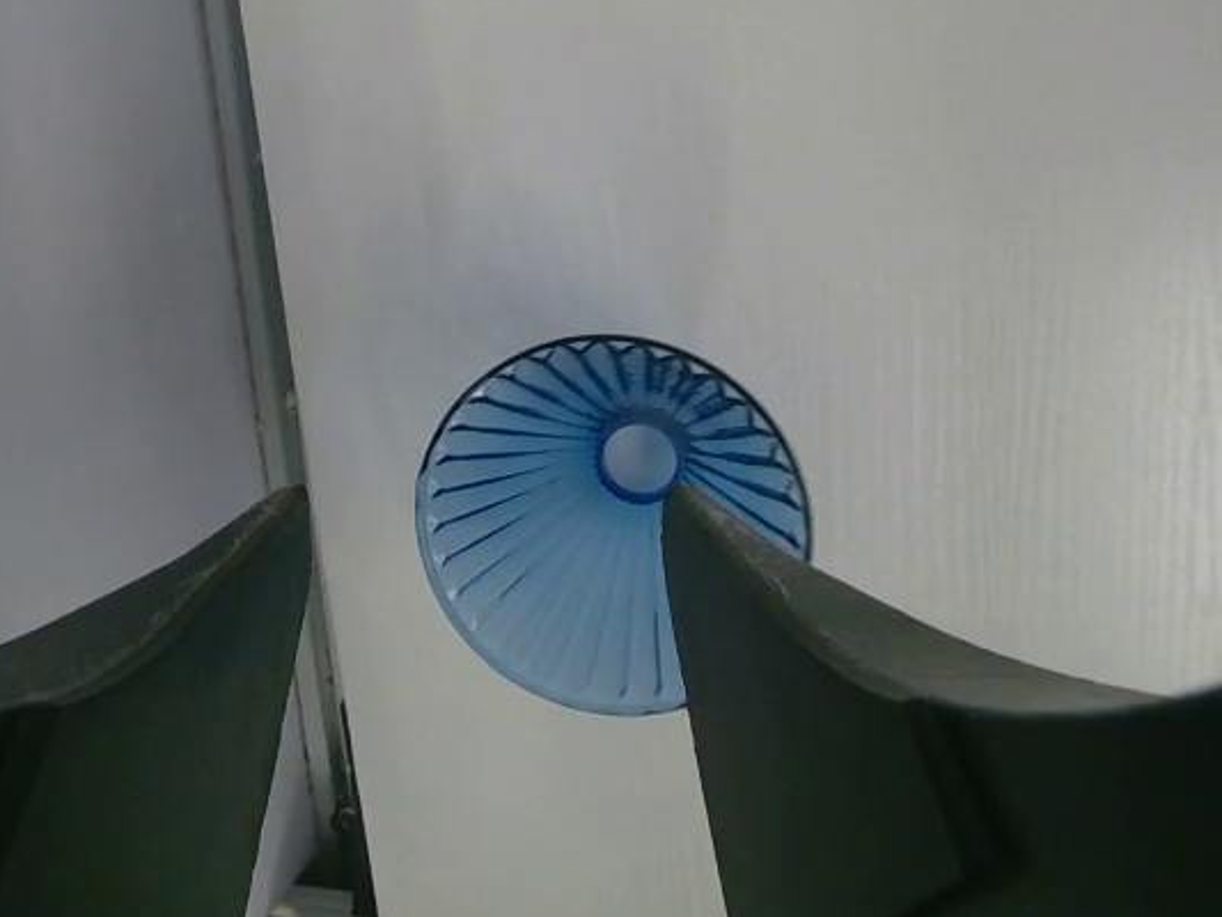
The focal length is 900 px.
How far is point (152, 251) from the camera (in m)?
0.30
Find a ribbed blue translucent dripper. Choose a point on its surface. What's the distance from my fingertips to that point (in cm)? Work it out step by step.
Where the fingertips would meet: at (485, 505), depth ≈ 14.9 cm
Ribbed blue translucent dripper: at (546, 576), depth ≈ 22.6 cm
Forward = object depth - fingertip depth = 22.6 - 14.9 = 7.7 cm
Right of the fingertips ≈ 1.5 cm
Down from the fingertips ≈ 2.7 cm
Total distance = sqrt(forward^2 + right^2 + down^2) = sqrt(7.7^2 + 1.5^2 + 2.7^2) = 8.3 cm
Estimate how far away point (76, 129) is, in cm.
27.0
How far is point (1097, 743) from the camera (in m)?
0.04
